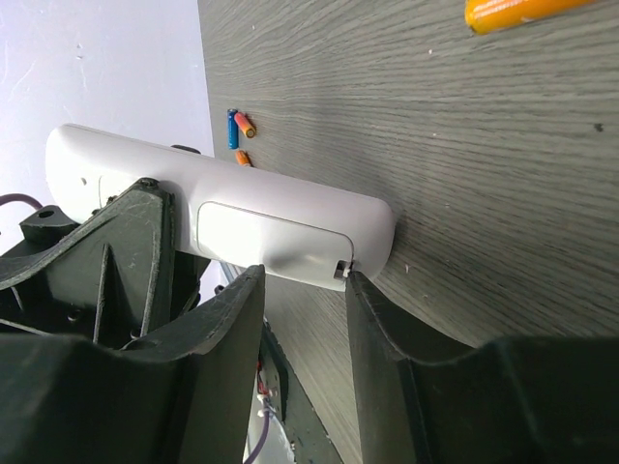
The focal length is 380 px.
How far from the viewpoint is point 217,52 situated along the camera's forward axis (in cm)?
44.2

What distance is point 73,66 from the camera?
1.741ft

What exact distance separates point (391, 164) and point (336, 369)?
148mm

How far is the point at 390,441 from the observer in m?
0.07

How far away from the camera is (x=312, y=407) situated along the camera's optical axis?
0.30 metres

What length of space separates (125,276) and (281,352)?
23.9 centimetres

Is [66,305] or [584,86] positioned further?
[66,305]

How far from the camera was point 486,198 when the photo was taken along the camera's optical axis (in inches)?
4.20

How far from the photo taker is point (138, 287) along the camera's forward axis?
0.511 ft

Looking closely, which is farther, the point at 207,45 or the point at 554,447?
the point at 207,45

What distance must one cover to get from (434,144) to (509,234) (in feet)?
0.13

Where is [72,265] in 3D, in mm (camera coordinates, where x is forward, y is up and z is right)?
(157, -14, -100)

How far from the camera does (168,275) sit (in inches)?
5.96

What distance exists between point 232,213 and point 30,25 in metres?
0.57

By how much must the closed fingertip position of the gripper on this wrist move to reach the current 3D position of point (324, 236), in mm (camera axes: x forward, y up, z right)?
(-12, 16, 8)

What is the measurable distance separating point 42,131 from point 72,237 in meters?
0.52

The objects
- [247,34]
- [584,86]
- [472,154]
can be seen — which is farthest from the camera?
[247,34]

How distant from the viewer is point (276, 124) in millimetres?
277

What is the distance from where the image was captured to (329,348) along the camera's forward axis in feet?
0.81

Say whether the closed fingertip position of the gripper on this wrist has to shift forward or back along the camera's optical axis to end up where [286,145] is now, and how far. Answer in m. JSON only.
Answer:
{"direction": "forward", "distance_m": 0.112}

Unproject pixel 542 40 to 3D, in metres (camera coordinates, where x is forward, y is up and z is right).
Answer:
(0.085, 0.043, 0.052)

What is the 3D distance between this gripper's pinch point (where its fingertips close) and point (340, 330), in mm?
86

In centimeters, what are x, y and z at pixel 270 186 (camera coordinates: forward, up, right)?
(14.1, 1.7, -1.5)

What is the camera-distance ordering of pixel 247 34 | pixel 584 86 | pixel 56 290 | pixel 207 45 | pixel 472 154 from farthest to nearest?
1. pixel 207 45
2. pixel 247 34
3. pixel 56 290
4. pixel 472 154
5. pixel 584 86

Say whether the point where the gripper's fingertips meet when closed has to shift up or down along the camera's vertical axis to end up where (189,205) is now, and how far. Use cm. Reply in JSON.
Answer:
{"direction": "up", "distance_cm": 2.8}

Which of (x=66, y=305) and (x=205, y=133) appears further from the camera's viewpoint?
(x=205, y=133)

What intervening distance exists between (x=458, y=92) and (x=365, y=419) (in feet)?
0.31
